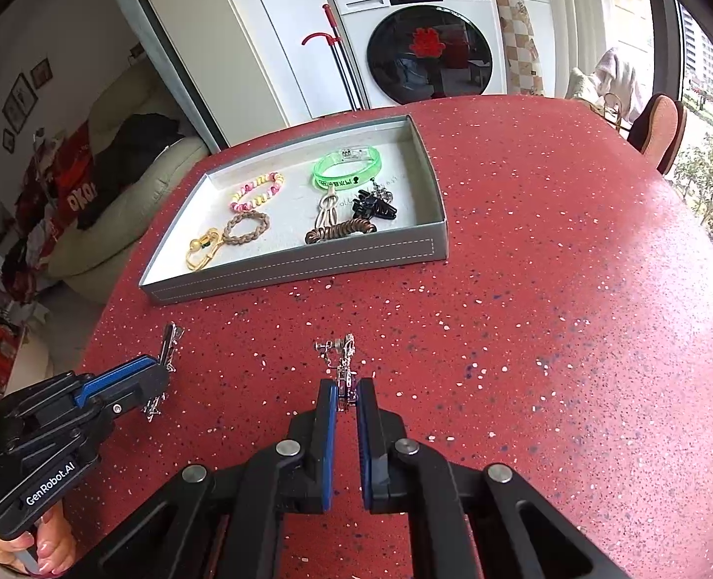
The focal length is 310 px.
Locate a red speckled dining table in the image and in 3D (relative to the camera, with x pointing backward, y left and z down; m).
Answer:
[549, 270], at (-0.190, -0.141, -0.016)

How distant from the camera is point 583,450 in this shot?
0.382 feet

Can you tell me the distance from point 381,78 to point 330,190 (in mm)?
1065

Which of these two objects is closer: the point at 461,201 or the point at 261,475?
the point at 261,475

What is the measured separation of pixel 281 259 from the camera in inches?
8.74

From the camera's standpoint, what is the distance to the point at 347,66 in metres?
0.845

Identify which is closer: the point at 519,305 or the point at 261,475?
the point at 261,475

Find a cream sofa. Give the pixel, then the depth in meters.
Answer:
(119, 206), 0.849 meters

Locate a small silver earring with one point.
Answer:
(342, 361)

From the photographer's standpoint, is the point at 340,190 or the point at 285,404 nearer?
the point at 285,404

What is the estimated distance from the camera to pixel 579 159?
0.260 meters

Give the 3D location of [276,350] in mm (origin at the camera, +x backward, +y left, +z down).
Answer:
(-210, 58, 43)

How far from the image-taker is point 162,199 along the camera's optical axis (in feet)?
2.700

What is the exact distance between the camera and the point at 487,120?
13.70 inches

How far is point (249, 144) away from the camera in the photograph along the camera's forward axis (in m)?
0.497

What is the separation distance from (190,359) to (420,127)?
38.6cm

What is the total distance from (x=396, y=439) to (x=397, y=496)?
1.9 centimetres

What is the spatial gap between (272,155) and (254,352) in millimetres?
273

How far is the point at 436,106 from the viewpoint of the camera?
40.5 cm

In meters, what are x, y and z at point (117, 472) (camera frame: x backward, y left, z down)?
(-0.172, 0.215, 0.160)
